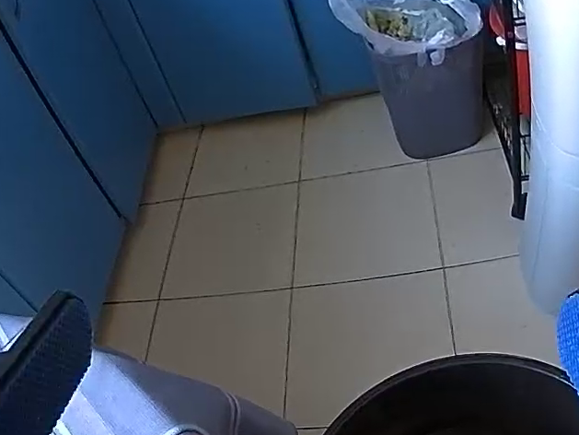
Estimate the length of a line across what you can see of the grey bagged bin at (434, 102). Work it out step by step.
Real size ≈ 20.7 cm
Opposite edges: (386, 106), (482, 89)
Size in the image = √((482 - 386)² + (106 - 89)²) = 97 px
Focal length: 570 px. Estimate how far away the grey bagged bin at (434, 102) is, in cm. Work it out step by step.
Depth = focal length · real size / size in the image = 570 · 20.7 / 97 = 121.6 cm
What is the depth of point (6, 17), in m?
0.938
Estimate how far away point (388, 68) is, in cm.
112.8
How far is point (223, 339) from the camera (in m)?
1.044
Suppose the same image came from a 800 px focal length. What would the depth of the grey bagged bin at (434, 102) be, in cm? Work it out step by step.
Depth = focal length · real size / size in the image = 800 · 20.7 / 97 = 170.7 cm
